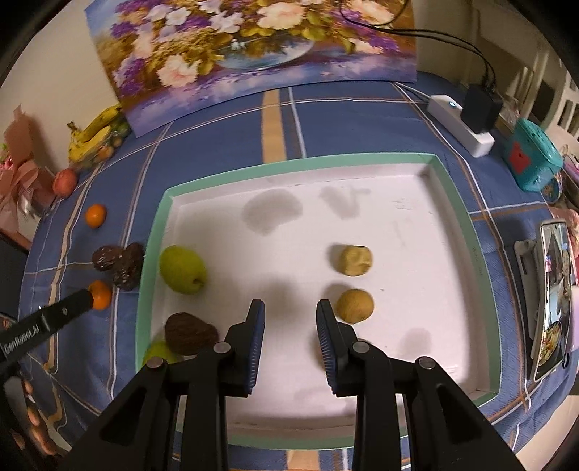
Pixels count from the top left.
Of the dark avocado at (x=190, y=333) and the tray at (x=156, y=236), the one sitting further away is the tray.
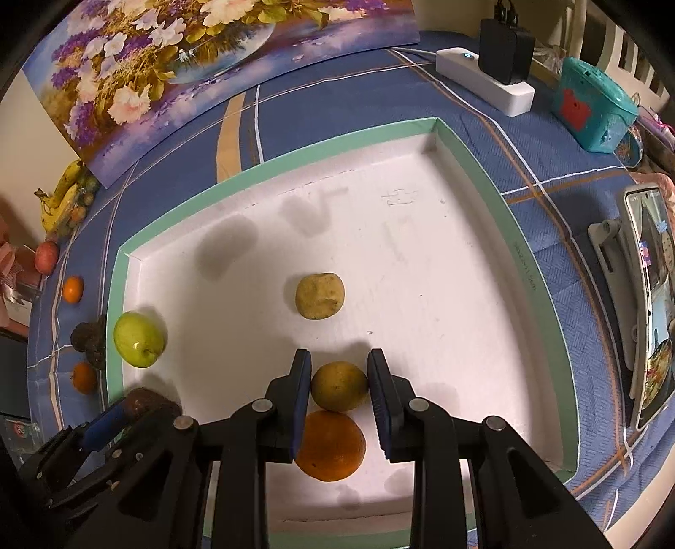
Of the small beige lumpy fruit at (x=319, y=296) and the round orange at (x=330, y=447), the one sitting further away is the small beige lumpy fruit.
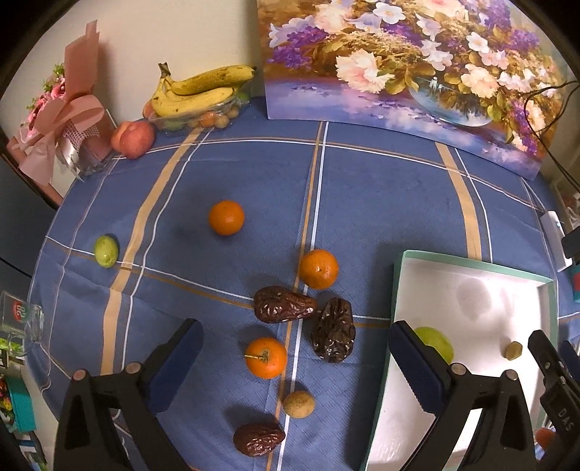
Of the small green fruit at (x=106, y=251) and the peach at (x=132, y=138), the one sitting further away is the peach.
